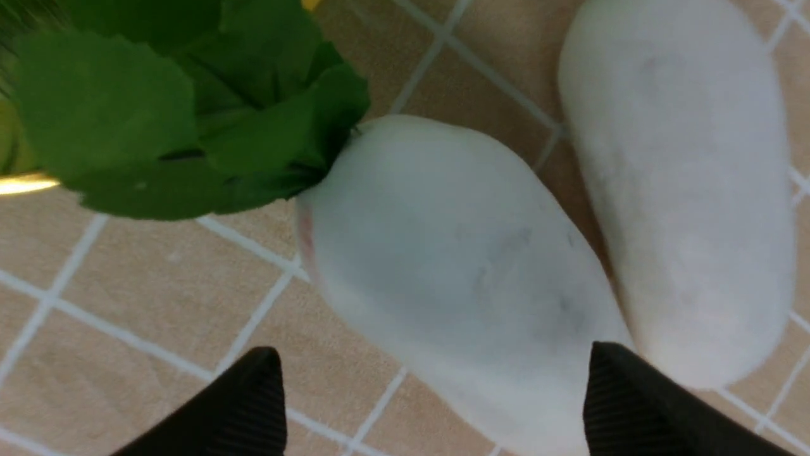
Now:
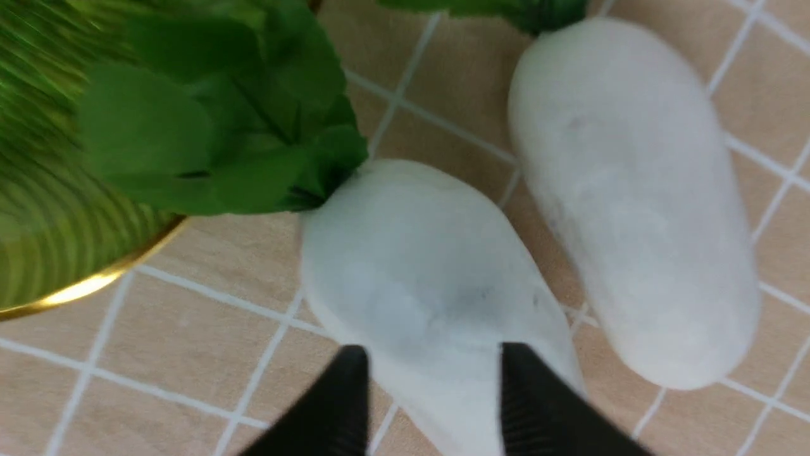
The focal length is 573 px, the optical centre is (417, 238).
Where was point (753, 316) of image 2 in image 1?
[788, 306]
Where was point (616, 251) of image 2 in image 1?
[671, 216]
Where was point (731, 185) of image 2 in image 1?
[784, 163]
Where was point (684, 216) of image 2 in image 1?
[744, 184]
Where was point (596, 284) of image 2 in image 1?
[641, 254]
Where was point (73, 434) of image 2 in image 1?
[17, 380]
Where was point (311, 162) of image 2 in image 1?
moved
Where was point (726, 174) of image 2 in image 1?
[781, 149]
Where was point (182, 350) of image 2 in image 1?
[166, 290]
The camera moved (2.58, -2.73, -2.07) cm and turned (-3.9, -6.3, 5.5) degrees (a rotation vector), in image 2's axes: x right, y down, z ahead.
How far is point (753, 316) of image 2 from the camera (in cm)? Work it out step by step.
Match in image 1: (788, 306)
Lens distortion: small
Without the rotation = (788, 306) rotated by (3.9, 6.3, -5.5) degrees = (886, 229)
Disparity in x = 886 − 753 = 133 px
Pixels from centre = 886 − 417 = 469 px
Depth = (focal length × move right − pixels from centre × move ahead) ÷ disparity = (573 × 2.58 − 469 × (-2.07)) ÷ 133 = (1478.34 − (-970.83)) ÷ 133 = 2449.17 ÷ 133 = 18.4 cm
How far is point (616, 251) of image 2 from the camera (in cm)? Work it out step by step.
Match in image 1: (671, 216)
Lens distortion: small
Without the rotation = (671, 216) rotated by (3.9, 6.3, -5.5) degrees = (747, 145)
Disparity in x = 747 − 616 = 131 px
Pixels from centre = 747 − 417 = 330 px
Depth = (focal length × move right − pixels from centre × move ahead) ÷ disparity = (573 × 2.58 − 330 × (-2.07)) ÷ 131 = (1478.34 − (-683.1)) ÷ 131 = 2161.44 ÷ 131 = 16.5 cm
